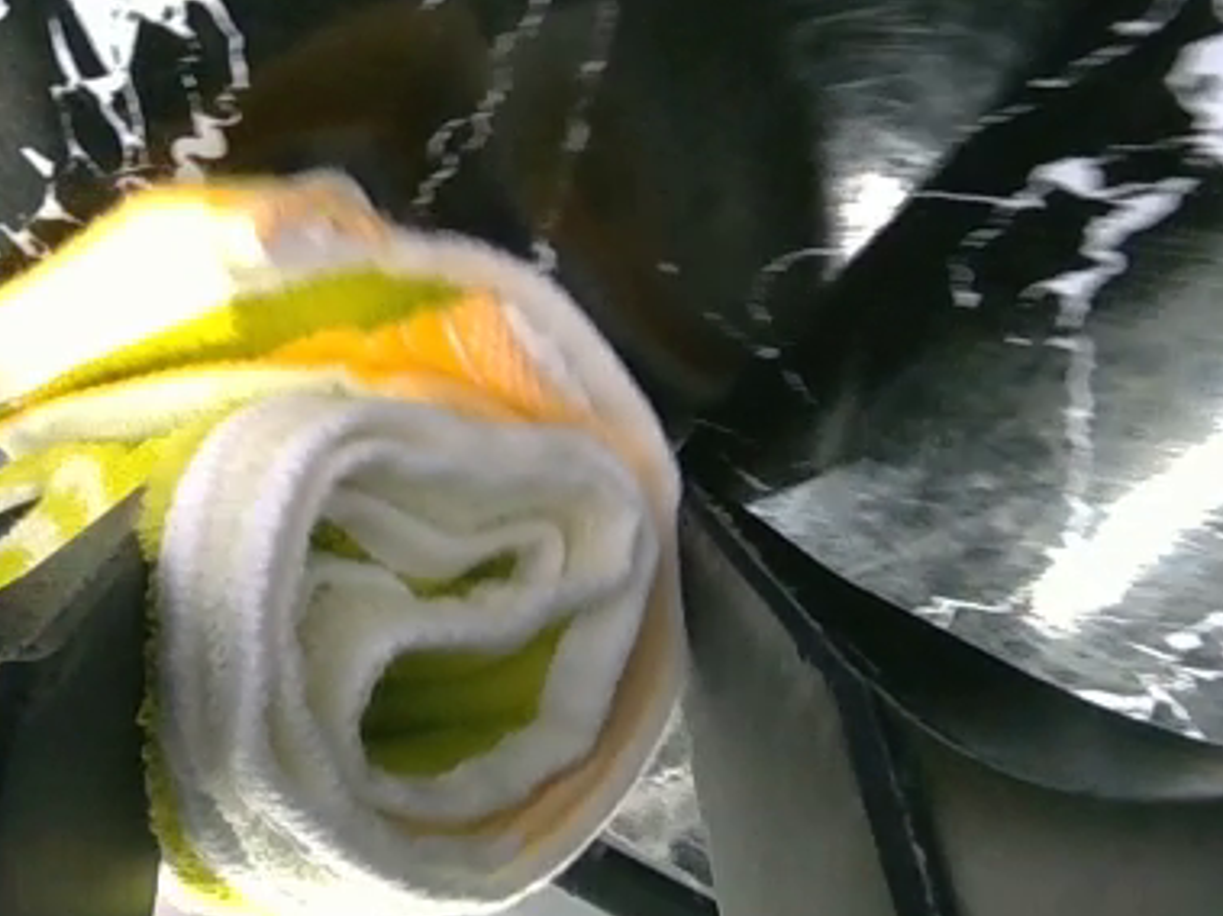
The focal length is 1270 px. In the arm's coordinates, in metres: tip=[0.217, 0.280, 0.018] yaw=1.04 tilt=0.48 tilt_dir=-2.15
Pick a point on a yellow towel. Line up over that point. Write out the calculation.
Yellow towel: pixel (404, 478)
Where the gripper would land: (433, 497)
Error right in the picture ≈ 0.004 m
Error up in the picture ≈ 0.023 m
Picture right, in the arm's axes = (cos(yaw), sin(yaw)) = (cos(1.04), sin(1.04)) = (0.506, 0.862)
Picture up, in the arm's axes = (-sin(yaw), cos(yaw)) = (-0.862, 0.506)
Move = error right · picture right + error up · picture up = 0.004 · (0.506, 0.862) + 0.023 · (-0.862, 0.506) = (-0.018, 0.015) m
Target = tip + move = (0.217, 0.280) + (-0.018, 0.015) = (0.199, 0.295) m
Length of the move = √((-0.018)² + 0.015²) = 0.023 m
Lined up already (within 0.02 m)? 0.023 ≥ 0.02, so no
